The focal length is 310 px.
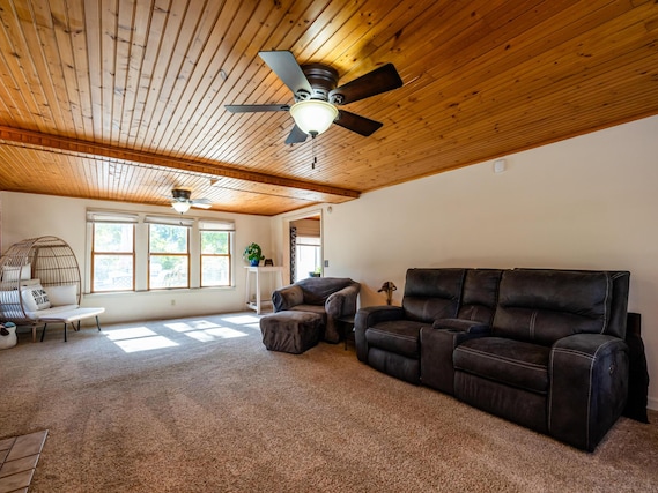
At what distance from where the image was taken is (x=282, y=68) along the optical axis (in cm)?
158

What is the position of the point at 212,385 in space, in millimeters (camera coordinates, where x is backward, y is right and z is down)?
(-2956, -1130, 1333)

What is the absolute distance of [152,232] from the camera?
6.28 metres

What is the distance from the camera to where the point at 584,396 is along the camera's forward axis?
2.03 meters

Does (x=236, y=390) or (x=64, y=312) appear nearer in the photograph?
(x=236, y=390)

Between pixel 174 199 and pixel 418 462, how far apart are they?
187 inches

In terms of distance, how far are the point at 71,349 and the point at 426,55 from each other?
5.23 m

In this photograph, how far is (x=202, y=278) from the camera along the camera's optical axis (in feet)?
22.6

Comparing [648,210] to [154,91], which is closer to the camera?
[154,91]

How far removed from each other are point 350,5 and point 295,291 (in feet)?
13.6

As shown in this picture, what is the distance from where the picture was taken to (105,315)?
5.66 metres

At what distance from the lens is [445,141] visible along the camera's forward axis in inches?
125

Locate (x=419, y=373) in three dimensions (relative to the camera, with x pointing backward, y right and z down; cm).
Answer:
(-298, 83, 119)

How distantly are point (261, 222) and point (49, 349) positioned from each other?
468 centimetres

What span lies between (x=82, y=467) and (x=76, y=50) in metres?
2.40

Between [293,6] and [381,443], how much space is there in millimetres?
2552

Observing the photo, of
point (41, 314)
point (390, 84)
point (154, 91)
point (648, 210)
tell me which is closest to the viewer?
point (390, 84)

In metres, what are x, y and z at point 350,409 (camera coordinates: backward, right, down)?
(-2.53, 0.17, 1.31)

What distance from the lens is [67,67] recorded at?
6.07 ft

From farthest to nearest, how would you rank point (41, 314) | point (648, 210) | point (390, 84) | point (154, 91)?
1. point (41, 314)
2. point (648, 210)
3. point (154, 91)
4. point (390, 84)

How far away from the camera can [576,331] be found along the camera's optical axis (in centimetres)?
253

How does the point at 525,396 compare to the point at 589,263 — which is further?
the point at 589,263

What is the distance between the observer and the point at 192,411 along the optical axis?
244 centimetres
